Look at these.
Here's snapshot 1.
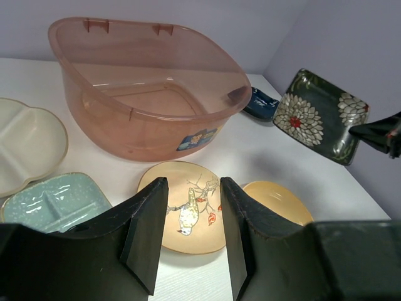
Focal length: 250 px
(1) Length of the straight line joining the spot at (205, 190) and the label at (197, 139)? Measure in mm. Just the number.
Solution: 109
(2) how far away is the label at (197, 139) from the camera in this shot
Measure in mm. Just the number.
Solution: 514
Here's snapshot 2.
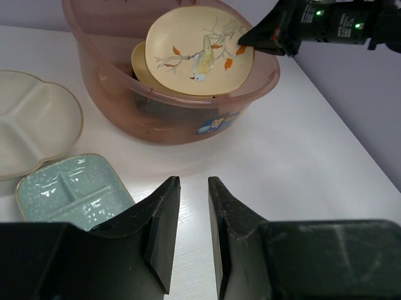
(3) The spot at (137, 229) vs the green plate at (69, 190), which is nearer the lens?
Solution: spot at (137, 229)
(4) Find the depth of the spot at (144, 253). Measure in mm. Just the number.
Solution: 69
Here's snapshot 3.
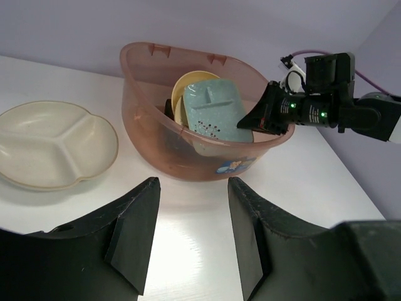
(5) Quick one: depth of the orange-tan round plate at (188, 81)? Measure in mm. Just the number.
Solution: 626
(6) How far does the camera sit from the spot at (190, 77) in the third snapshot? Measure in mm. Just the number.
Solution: 631
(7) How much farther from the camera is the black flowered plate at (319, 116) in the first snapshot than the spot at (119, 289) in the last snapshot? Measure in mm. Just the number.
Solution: 475
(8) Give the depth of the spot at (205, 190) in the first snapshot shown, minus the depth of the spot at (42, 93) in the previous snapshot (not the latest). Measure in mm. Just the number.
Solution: 98
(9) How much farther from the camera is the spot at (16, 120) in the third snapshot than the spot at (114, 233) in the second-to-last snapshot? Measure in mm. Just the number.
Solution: 377
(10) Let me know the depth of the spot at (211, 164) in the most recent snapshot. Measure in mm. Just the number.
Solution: 492
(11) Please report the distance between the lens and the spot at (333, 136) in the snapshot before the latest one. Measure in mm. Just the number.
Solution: 741
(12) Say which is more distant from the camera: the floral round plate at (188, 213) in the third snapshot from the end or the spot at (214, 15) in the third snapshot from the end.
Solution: spot at (214, 15) in the third snapshot from the end
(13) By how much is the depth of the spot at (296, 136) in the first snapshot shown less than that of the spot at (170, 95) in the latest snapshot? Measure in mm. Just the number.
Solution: 151
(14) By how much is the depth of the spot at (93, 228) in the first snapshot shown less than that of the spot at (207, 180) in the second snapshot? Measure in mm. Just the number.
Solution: 413
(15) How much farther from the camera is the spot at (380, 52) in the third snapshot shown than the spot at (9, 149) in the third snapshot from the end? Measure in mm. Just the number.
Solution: 405
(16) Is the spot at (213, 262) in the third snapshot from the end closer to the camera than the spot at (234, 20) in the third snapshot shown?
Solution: Yes
